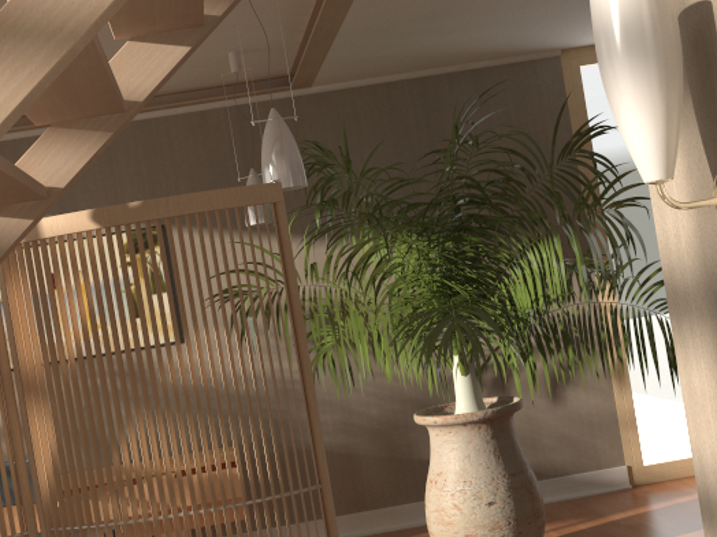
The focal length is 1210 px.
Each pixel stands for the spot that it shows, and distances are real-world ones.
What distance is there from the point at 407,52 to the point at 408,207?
2.90 feet

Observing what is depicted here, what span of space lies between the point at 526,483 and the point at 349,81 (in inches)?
95.6

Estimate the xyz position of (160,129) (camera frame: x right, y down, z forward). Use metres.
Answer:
(-1.05, -0.74, 6.39)

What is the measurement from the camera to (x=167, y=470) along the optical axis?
296 centimetres

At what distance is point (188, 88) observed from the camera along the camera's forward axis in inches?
248

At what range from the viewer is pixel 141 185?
20.9 ft

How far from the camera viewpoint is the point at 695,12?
171cm

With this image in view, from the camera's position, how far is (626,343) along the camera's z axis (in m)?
5.27

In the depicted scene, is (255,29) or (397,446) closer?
(255,29)

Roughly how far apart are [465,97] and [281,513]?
244 centimetres

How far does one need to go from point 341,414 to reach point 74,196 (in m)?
1.83

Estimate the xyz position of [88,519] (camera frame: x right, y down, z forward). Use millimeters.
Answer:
(-675, 629, 2984)

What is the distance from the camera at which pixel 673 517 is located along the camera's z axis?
582 centimetres

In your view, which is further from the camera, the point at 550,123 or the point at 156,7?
the point at 550,123

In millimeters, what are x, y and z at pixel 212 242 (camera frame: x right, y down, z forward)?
(-361, -64, 2990)

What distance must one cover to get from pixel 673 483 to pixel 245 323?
4.21m

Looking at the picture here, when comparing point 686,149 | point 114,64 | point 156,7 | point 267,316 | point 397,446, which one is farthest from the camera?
point 397,446

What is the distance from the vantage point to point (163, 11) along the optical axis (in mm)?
2614

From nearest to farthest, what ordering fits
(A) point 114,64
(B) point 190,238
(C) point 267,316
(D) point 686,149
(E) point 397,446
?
1. (D) point 686,149
2. (A) point 114,64
3. (B) point 190,238
4. (C) point 267,316
5. (E) point 397,446

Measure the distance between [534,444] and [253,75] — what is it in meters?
2.47

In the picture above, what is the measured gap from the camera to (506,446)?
17.1 ft

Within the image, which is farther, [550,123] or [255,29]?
[550,123]

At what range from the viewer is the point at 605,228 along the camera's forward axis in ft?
15.8
